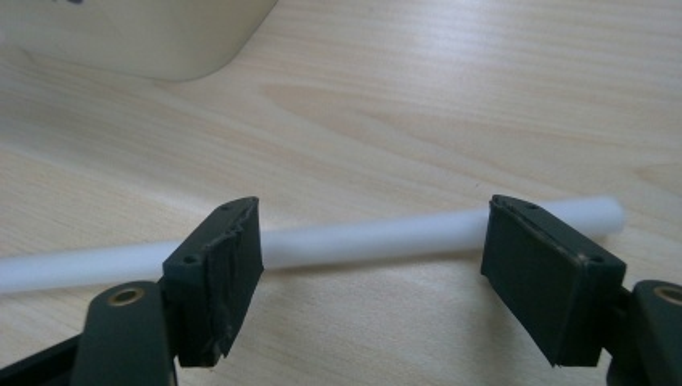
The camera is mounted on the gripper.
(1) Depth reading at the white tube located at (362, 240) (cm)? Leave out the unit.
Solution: 11.2
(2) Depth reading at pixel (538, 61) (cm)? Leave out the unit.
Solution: 14.9
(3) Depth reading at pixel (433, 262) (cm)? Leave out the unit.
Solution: 11.2
